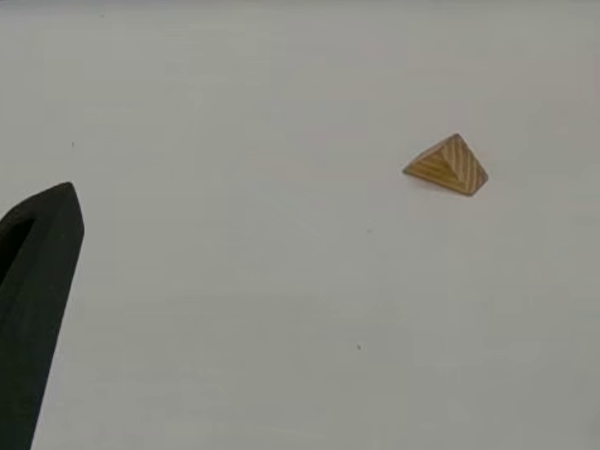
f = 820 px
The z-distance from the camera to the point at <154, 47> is 25 inches.
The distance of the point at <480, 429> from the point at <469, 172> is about 7 inches.
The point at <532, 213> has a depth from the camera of 18 inches.
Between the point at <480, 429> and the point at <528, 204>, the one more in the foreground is the point at <480, 429>.
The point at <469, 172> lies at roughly 19 inches from the camera.
